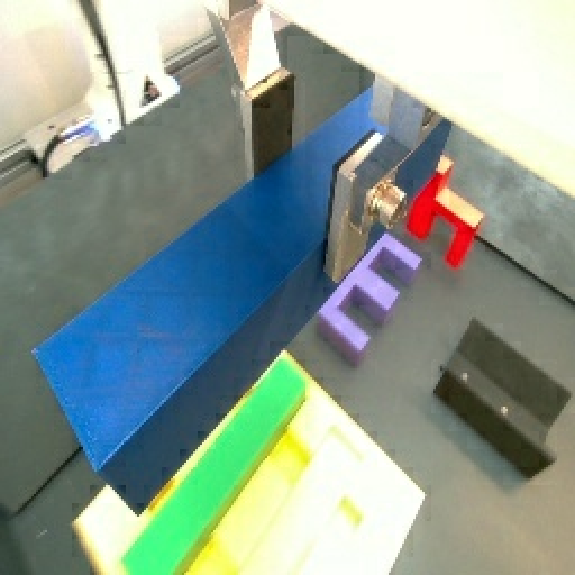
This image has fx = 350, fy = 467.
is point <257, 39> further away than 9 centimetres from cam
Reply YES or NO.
YES
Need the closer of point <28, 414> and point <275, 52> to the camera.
Point <275, 52>
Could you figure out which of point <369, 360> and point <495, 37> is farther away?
Point <369, 360>
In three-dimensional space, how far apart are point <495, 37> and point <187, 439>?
Around 12.2 centimetres
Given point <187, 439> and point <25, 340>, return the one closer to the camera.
Point <187, 439>
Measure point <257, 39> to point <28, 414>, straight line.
Around 38.8 centimetres
